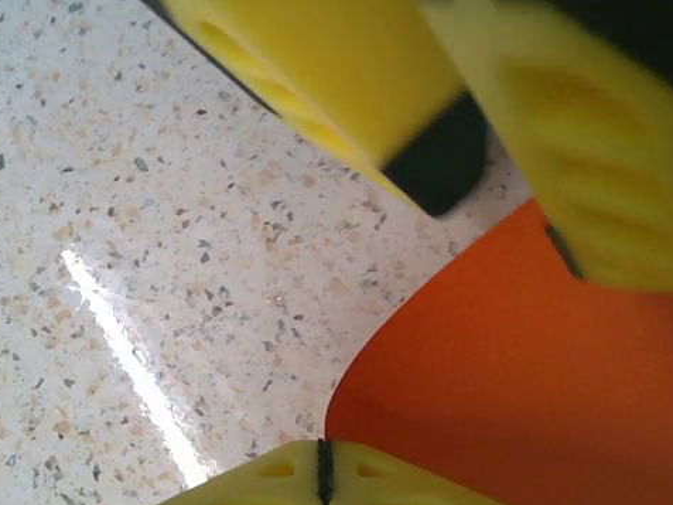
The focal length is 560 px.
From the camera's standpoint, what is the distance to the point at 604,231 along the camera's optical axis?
0.063 meters

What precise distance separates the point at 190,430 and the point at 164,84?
0.087 metres

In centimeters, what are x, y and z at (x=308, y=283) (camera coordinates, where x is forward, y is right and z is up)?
(13.2, -0.7, -0.7)

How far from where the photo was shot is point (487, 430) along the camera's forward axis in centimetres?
11.8

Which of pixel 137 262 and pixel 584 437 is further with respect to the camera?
pixel 137 262

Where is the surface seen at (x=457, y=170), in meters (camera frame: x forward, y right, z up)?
(0.108, 0.023, 0.016)

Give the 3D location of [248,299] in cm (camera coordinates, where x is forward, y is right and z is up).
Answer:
(13.3, -2.1, -1.1)

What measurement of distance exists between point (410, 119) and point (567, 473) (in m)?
0.080

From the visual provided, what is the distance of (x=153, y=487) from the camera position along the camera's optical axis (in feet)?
0.424

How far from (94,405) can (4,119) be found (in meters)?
0.079

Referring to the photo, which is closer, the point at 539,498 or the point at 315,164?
the point at 539,498

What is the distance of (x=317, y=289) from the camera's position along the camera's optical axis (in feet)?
0.432

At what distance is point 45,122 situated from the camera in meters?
0.143

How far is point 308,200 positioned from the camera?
13.4 cm

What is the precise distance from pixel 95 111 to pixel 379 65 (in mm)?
89

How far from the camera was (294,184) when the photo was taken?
0.444 ft

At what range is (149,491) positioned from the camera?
12.9 cm

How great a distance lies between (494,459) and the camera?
11.7 centimetres

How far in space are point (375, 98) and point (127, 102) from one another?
0.265 feet

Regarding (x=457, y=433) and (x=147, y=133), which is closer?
(x=457, y=433)

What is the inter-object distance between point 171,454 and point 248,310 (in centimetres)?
3.9
